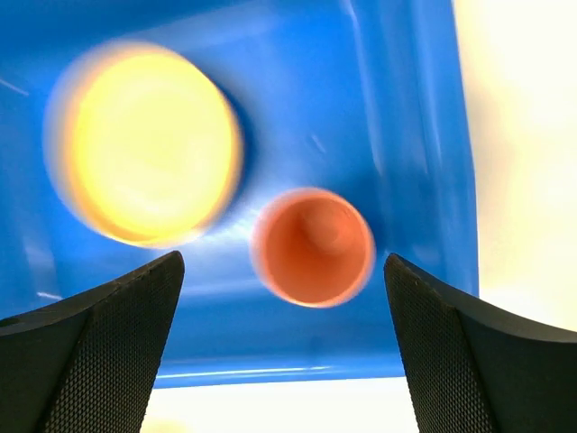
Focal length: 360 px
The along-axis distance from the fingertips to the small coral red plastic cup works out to 11.7 centimetres.
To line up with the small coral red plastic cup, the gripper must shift right.
